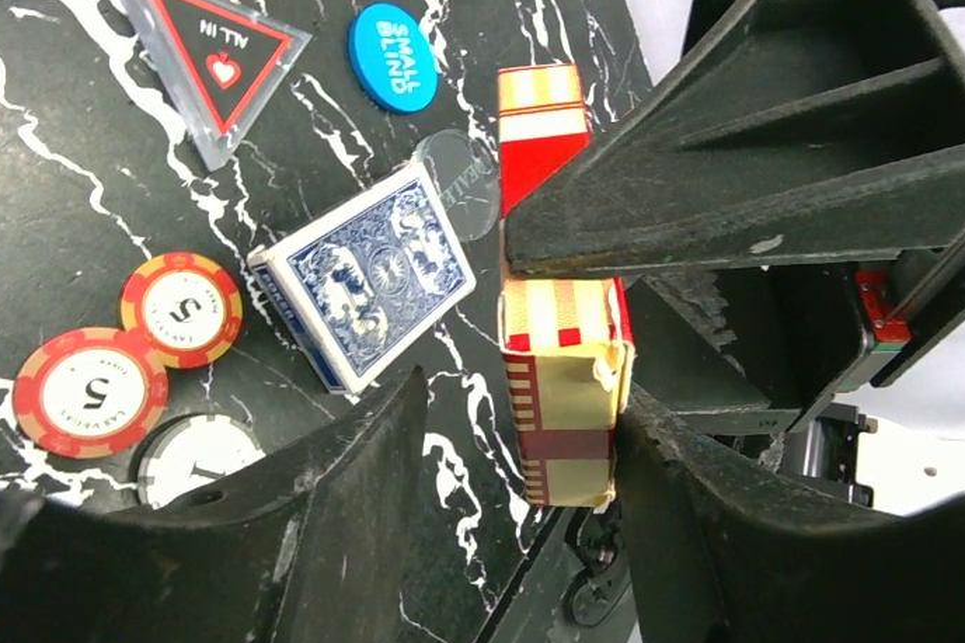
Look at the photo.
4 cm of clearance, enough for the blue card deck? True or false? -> False.
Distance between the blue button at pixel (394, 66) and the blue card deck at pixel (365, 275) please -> 10.7 cm.
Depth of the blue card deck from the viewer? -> 24.8 cm.
